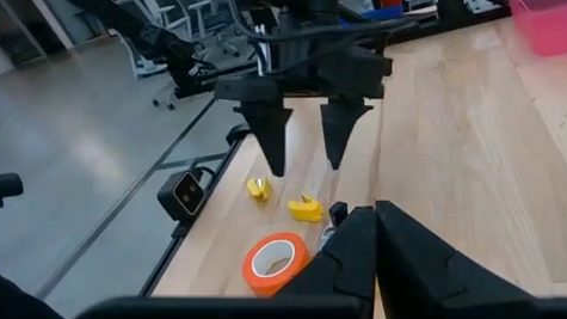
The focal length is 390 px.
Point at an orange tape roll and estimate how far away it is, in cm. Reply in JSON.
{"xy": [281, 247], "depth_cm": 36.1}
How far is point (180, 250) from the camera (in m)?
0.438
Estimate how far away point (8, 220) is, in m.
2.650
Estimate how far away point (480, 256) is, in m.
0.310
